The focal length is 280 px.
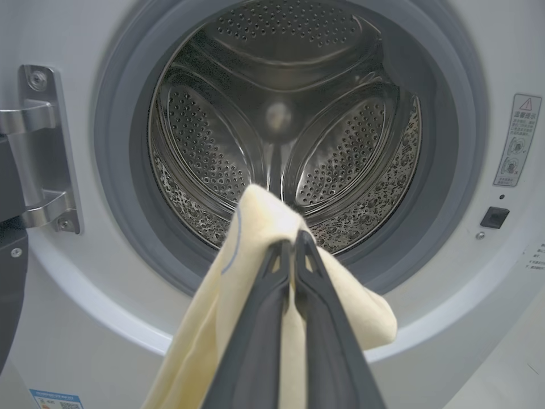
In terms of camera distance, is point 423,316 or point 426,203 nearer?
point 426,203

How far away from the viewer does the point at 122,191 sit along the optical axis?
23.8 centimetres

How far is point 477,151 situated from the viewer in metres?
0.223

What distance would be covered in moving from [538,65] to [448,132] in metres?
0.078

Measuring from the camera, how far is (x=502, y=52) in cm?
18.7

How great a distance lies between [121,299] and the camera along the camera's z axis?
11.74 inches

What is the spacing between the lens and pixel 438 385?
1.187 feet

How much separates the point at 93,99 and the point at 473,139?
0.294 m

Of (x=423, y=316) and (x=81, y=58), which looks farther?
(x=423, y=316)

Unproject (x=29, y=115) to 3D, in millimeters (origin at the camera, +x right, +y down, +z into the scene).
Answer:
(-166, -61, 193)

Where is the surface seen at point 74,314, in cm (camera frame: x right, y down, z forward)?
(-19.6, 10.9, 28.6)

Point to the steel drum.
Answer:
[280, 113]

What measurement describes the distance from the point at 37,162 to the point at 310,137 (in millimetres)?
431

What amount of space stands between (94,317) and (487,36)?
0.421m

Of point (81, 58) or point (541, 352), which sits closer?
point (81, 58)

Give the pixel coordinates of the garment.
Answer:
(262, 226)

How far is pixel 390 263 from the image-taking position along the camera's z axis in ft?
0.945

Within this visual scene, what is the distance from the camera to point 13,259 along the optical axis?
210 mm

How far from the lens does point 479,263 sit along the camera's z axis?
27.7cm
